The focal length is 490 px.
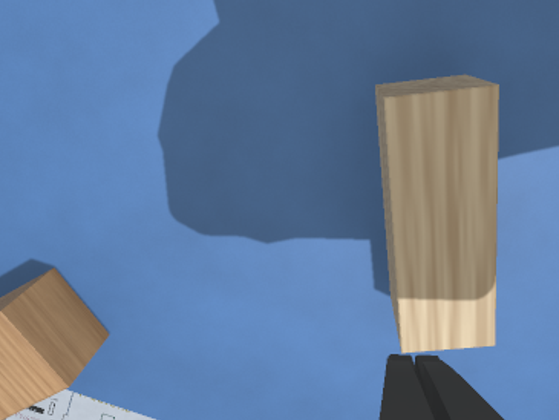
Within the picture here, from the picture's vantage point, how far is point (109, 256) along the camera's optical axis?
0.255 m

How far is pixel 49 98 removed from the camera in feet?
0.761

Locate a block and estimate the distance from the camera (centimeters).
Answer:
(440, 209), 17.7 centimeters

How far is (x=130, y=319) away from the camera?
10.48 inches

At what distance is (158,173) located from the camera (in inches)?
9.35

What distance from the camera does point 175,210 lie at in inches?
9.56

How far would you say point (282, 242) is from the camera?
242 mm

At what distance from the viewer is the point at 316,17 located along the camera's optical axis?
8.14 inches

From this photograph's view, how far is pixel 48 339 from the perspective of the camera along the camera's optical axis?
0.233 meters

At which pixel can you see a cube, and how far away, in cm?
(22, 347), 22.3 cm

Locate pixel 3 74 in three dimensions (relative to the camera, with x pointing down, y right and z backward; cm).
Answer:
(-5.8, -11.9, -23.1)
